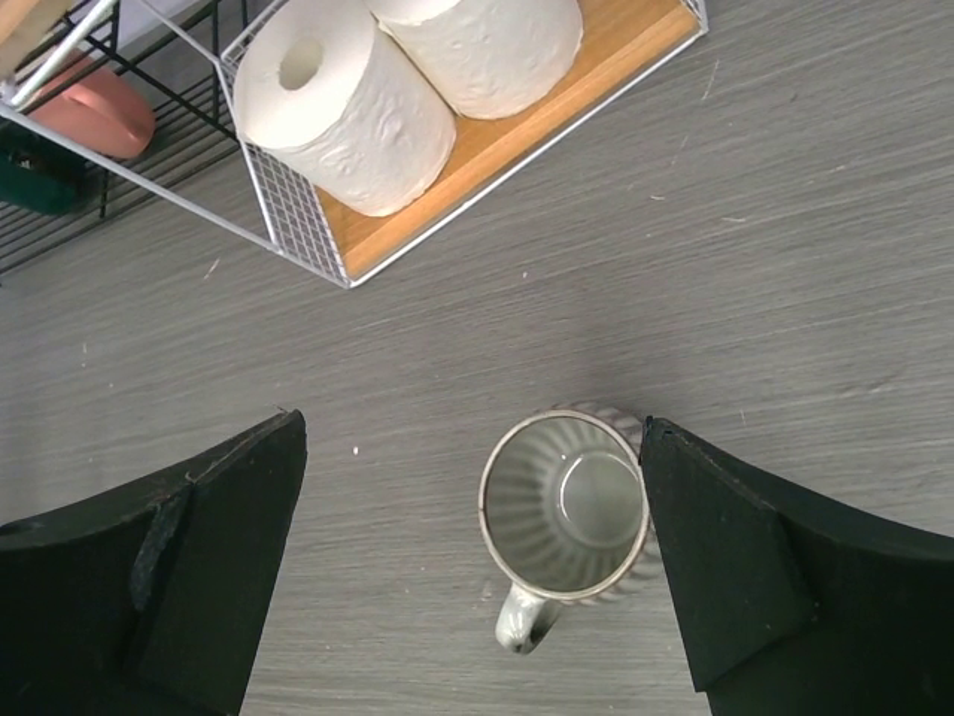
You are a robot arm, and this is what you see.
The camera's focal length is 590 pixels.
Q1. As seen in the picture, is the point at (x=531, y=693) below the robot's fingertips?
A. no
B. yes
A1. B

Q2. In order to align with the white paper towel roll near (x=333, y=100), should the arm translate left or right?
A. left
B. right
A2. A

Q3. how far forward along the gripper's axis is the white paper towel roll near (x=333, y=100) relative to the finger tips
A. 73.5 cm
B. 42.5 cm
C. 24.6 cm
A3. C

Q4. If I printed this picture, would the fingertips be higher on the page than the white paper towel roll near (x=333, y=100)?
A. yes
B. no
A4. B

